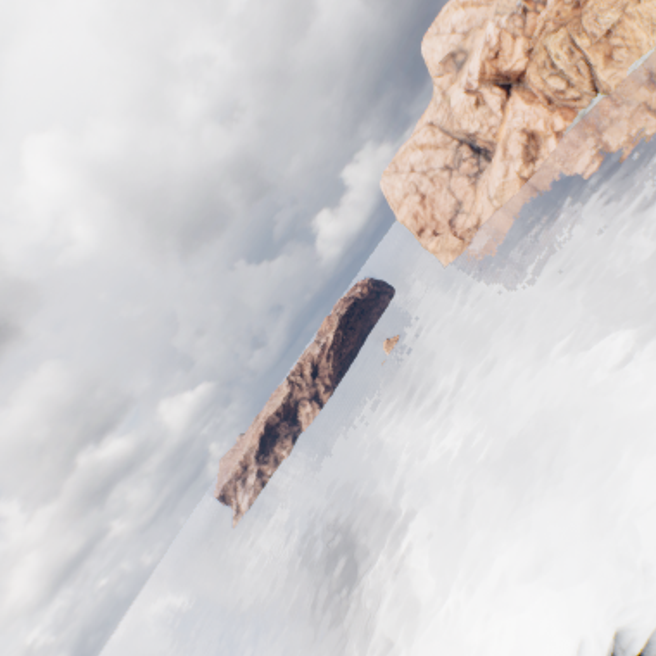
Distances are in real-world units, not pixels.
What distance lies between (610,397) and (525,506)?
470 inches

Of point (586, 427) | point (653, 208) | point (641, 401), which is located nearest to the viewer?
point (641, 401)

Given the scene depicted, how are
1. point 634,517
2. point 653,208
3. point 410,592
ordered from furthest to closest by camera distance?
point 653,208 > point 410,592 > point 634,517

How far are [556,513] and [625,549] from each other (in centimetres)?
853

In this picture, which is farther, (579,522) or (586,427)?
(586,427)

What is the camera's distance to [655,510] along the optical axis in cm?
3441

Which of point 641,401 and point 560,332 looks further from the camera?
point 560,332

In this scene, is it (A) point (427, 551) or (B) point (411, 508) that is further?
(B) point (411, 508)

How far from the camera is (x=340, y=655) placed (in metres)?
61.0

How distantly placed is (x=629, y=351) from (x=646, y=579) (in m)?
22.1

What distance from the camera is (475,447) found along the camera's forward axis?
63204 millimetres

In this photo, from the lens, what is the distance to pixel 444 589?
50534 millimetres

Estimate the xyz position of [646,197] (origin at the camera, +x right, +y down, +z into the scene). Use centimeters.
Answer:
(3794, -1539, 6388)

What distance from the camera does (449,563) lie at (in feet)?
172

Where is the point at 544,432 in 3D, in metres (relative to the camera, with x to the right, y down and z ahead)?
(21.10, 10.10, 51.97)

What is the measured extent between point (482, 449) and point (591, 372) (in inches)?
624

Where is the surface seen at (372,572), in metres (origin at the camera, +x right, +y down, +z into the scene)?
(5.72, 30.27, 67.32)

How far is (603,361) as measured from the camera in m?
50.5

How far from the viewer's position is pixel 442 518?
5959 centimetres

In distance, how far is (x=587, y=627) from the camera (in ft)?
110

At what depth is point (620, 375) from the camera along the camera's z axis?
153ft

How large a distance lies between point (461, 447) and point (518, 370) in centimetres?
1174

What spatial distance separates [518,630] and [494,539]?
10192mm
